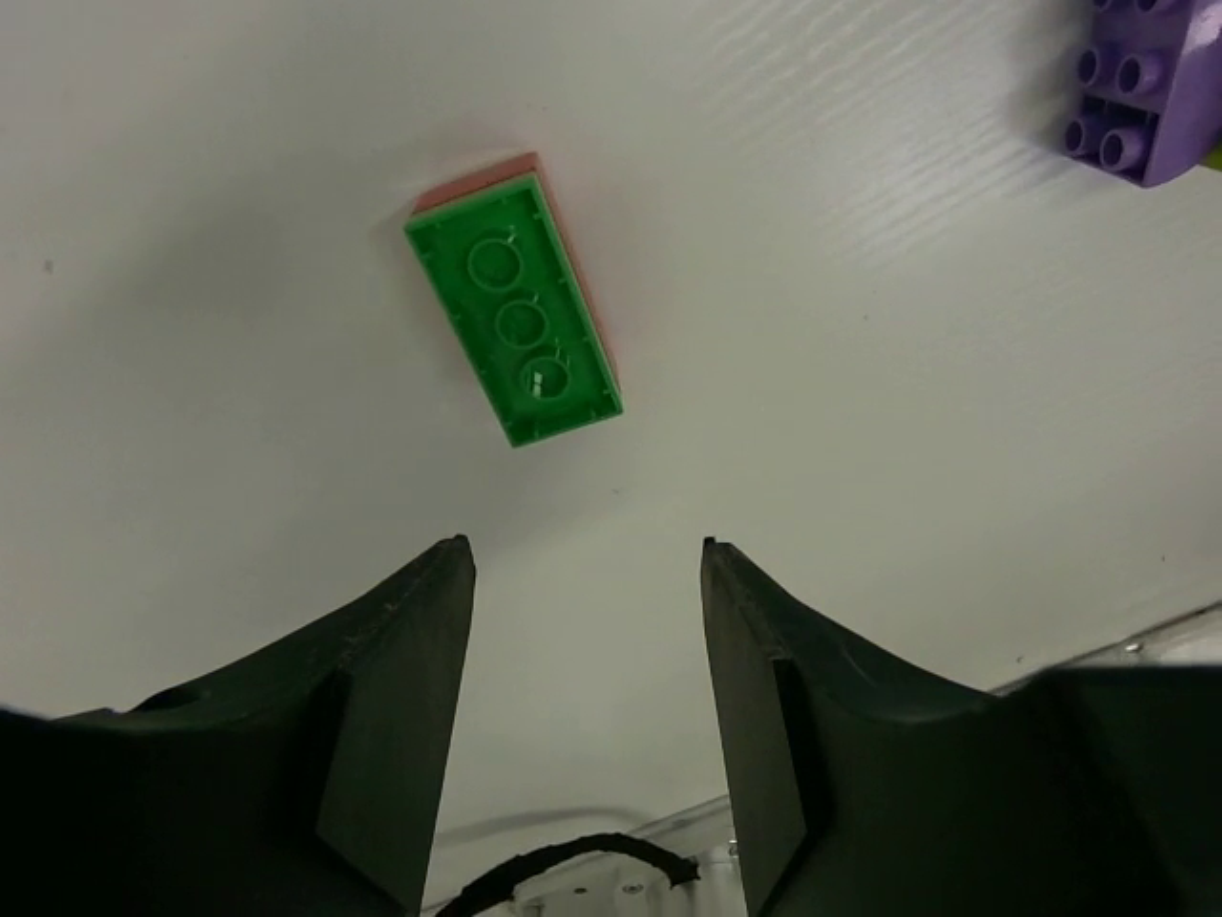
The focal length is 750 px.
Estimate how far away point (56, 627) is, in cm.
27.0
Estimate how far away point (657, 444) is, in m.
0.241
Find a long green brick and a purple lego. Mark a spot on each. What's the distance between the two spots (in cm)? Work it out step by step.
Long green brick: pixel (489, 243), depth ≈ 17.3 cm
Purple lego: pixel (1148, 123), depth ≈ 17.0 cm
Offset in the image plane ≈ 15.4 cm
Depth offset = 17.3 - 17.0 = 0.3 cm
Total distance = √(offset in the image plane² + depth offset²) = √(15.4² + 0.3²) = 15.4 cm
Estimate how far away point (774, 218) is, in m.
0.202
